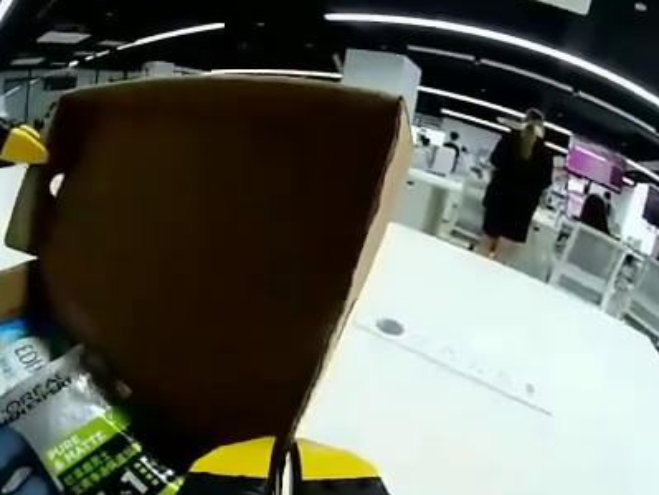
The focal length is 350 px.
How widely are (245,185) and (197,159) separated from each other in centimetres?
3.8

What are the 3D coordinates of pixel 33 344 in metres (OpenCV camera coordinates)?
(-0.254, 0.081, 0.214)

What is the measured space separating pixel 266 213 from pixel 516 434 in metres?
0.343

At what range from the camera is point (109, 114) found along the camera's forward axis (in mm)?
208

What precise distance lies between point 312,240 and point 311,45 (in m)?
6.191

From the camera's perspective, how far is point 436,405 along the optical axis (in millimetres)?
325

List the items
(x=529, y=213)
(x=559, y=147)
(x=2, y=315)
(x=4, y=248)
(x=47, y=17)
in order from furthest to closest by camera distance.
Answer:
(x=559, y=147) > (x=47, y=17) > (x=529, y=213) > (x=4, y=248) > (x=2, y=315)

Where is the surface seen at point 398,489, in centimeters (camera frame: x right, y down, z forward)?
(6.1, 18.4, 22.0)

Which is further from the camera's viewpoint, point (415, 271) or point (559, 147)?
point (559, 147)

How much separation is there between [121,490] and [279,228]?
15.6 centimetres

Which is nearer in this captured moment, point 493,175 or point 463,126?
point 493,175

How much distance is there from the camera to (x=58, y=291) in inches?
8.79

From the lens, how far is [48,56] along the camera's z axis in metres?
4.053

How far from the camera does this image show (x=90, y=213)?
0.684 feet

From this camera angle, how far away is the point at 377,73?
511.6cm

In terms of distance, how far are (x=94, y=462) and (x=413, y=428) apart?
265mm

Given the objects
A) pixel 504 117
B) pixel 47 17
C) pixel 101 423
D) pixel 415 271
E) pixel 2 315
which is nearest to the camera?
pixel 101 423

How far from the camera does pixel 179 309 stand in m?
0.165

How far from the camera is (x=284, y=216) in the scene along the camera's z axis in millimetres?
146

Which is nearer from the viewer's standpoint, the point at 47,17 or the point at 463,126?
the point at 47,17

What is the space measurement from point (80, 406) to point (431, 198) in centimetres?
316.7

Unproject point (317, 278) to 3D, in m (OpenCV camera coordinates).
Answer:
(-0.005, 0.012, 0.139)

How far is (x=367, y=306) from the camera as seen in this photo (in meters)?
0.504
